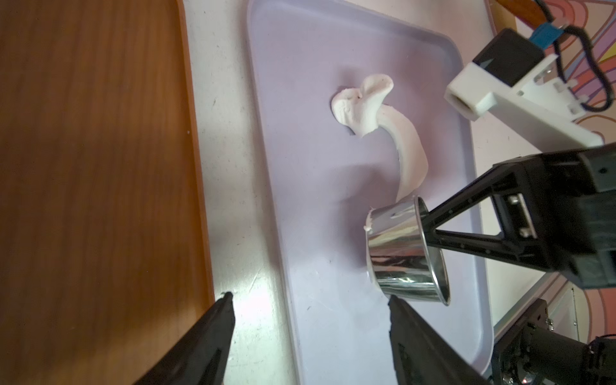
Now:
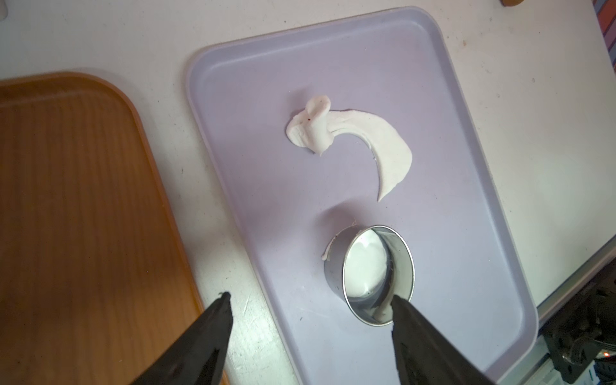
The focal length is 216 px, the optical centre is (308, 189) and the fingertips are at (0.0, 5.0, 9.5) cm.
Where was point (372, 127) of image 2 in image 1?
[403, 129]
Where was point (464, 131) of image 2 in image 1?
[465, 161]
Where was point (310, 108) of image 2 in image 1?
[368, 84]
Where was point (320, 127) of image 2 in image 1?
[372, 107]
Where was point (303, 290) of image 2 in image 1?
[316, 276]
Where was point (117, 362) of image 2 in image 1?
[66, 328]
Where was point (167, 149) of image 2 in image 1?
[203, 71]
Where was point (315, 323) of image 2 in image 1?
[321, 315]
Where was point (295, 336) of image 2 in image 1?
[299, 327]
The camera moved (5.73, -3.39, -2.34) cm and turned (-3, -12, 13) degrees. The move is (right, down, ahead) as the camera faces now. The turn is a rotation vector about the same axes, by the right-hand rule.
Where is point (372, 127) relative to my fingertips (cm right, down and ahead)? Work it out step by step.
Match in image 1: (403, 129)
Lens distortion: small
Corrected for the turn = (403, 129) rotated by (3, 12, -13) degrees = (445, 80)
Parallax in x = 445 − 372 = 73 px
Pixels from centre = 445 − 308 = 137 px
Depth = (focal length × move right − pixels from centre × move ahead) / parallax = (216 × 5.73 − 137 × (-2.34)) / 73 = (1237.68 − (-320.58)) / 73 = 1558.26 / 73 = 21.3 cm
Right of the camera ≈ 6.4 cm
Down from the camera ≈ -5.7 cm
Offset = (right, down, depth) − fingertips = (6.4, -5.7, 21.3) − (0.0, 5.0, 9.5) = (6.4, -10.7, 11.8) cm
Would closing now pinch that exact spot? no
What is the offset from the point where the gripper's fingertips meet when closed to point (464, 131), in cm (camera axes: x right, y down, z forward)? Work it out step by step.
Match in image 1: (465, 161)
Lens distortion: small
Corrected for the turn = (465, 161) rotated by (3, 12, -13) degrees = (536, 94)
Parallax in x = 536 − 464 = 72 px
Pixels from centre = 536 − 308 = 228 px
Depth = (focal length × move right − pixels from centre × move ahead) / parallax = (216 × 5.73 − 228 × (-2.34)) / 72 = (1237.68 − (-533.52)) / 72 = 1771.2 / 72 = 24.6 cm
Right of the camera ≈ 17.8 cm
Down from the camera ≈ -6.2 cm
Offset = (right, down, depth) − fingertips = (17.8, -6.2, 24.6) − (0.0, 5.0, 9.5) = (17.8, -11.2, 15.1) cm
Would closing now pinch that exact spot? no
